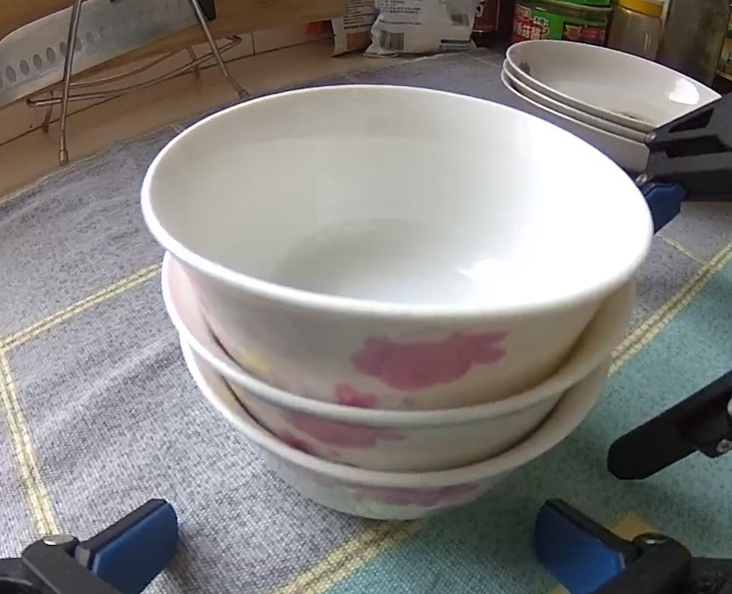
Prompt: Camera distance of point [577, 371]?
A. 0.205 m
B. 0.045 m
C. 0.021 m
D. 0.096 m
Response: D.

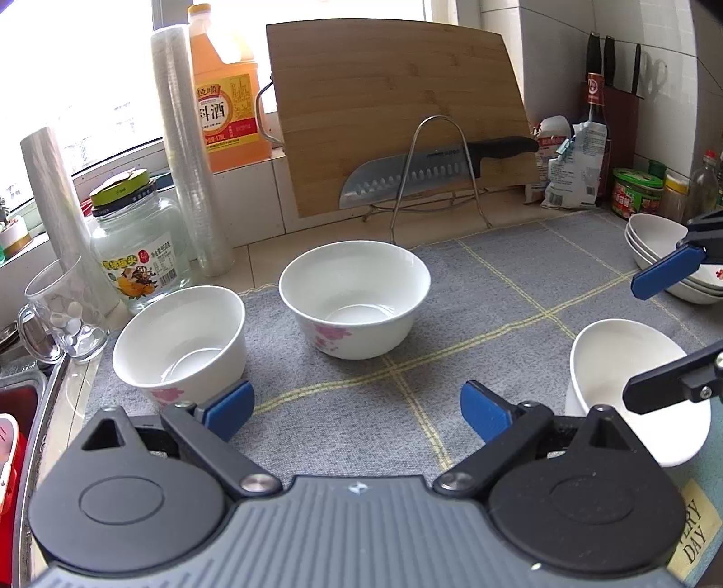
Prompt: Camera distance of point [532, 156]?
A. 0.410 m
B. 0.681 m
Response: A.

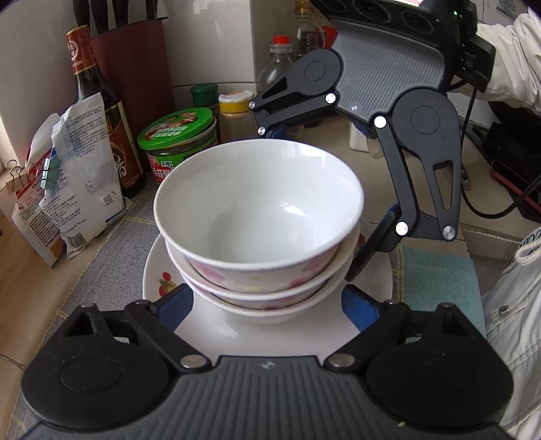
Prompt: Camera distance of point [288, 142]?
A. 0.089 m
B. 0.153 m
C. 0.052 m
D. 0.030 m
Response: B.

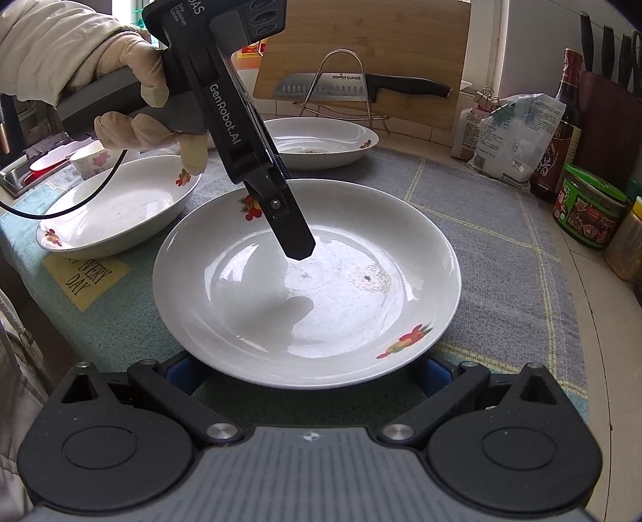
Prompt: Camera distance of point [152, 209]?
A. 0.257 m
B. 0.124 m
Response: A.

